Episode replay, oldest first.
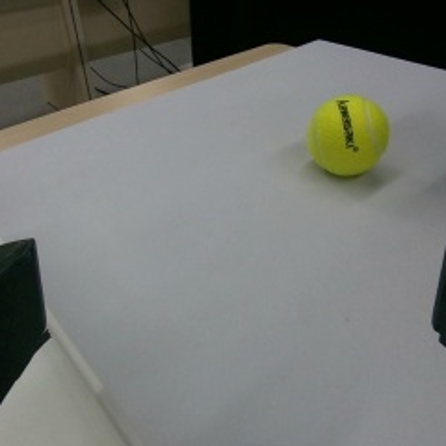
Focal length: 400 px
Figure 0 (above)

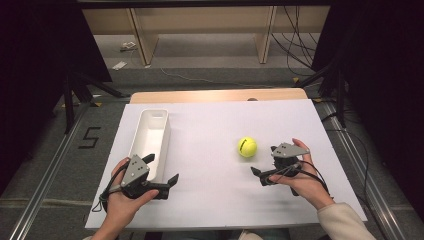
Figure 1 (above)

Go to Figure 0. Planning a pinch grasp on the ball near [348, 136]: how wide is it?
6.5cm.

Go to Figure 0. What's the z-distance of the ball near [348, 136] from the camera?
32.2cm.

